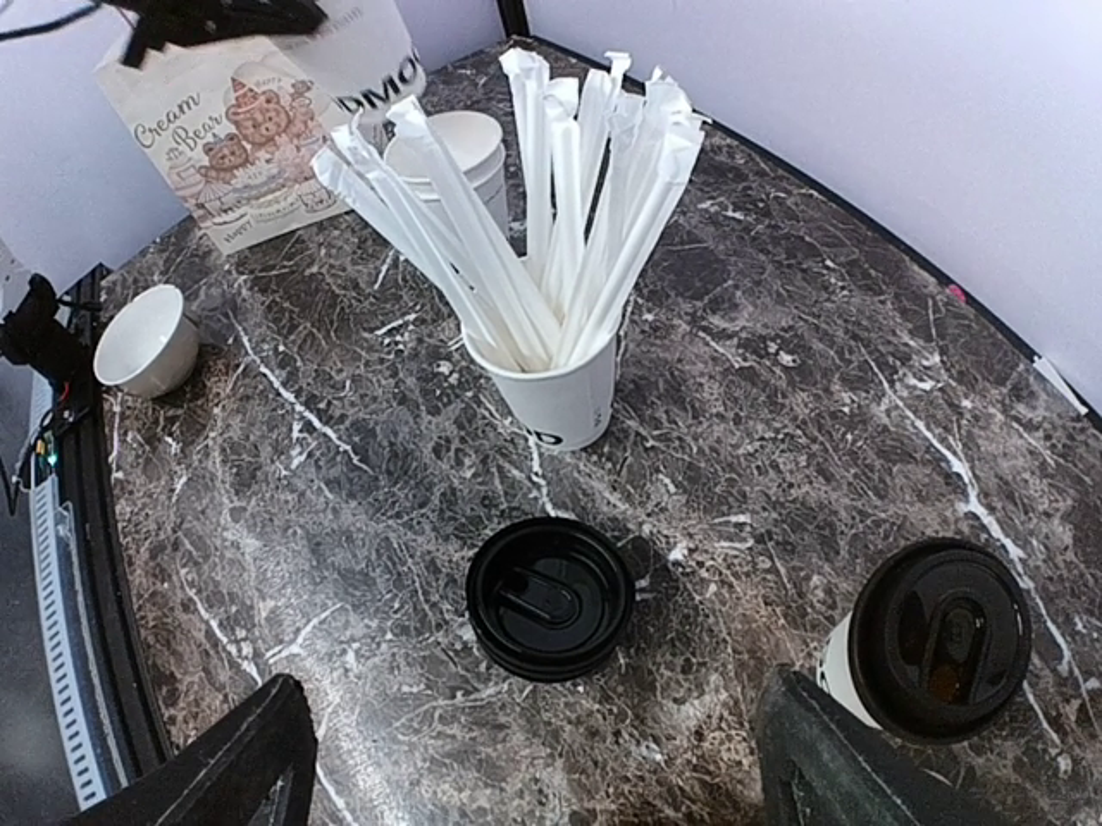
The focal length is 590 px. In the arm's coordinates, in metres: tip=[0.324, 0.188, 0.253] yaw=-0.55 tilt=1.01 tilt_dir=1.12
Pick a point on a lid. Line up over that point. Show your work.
Lid: at (548, 584)
Where the gripper would land: (605, 731)
Gap right in the picture: about -0.028 m
Gap up in the picture: about 0.084 m
Picture right, in the arm's axes = (cos(yaw), sin(yaw)) = (cos(-0.55), sin(-0.55)) = (0.853, -0.523)
Picture up, in the arm's axes = (-sin(yaw), cos(yaw)) = (0.523, 0.853)
Move = gap right * picture right + gap up * picture up = -0.028 * (0.853, -0.523) + 0.084 * (0.523, 0.853) = (0.020, 0.086) m
Target = tip + move = (0.324, 0.188) + (0.020, 0.086) = (0.344, 0.274) m
Length of the move = sqrt(0.020^2 + 0.086^2) = 0.088 m
Already lined up (within 0.02 m)? 0.088 >= 0.02, so no
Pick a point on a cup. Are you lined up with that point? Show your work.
Cup: at (563, 405)
Where the gripper would land: (605, 731)
Gap right in the picture: about -0.012 m
Gap up in the picture: about 0.173 m
Picture right, in the arm's axes = (cos(yaw), sin(yaw)) = (cos(-0.55), sin(-0.55)) = (0.853, -0.523)
Picture up, in the arm's axes = (-sin(yaw), cos(yaw)) = (0.523, 0.853)
Move = gap right * picture right + gap up * picture up = -0.012 * (0.853, -0.523) + 0.173 * (0.523, 0.853) = (0.080, 0.154) m
Target = tip + move = (0.324, 0.188) + (0.080, 0.154) = (0.404, 0.342) m
Length of the move = sqrt(0.080^2 + 0.154^2) = 0.174 m
Lined up (within 0.02 m)? 0.174 >= 0.02, so no
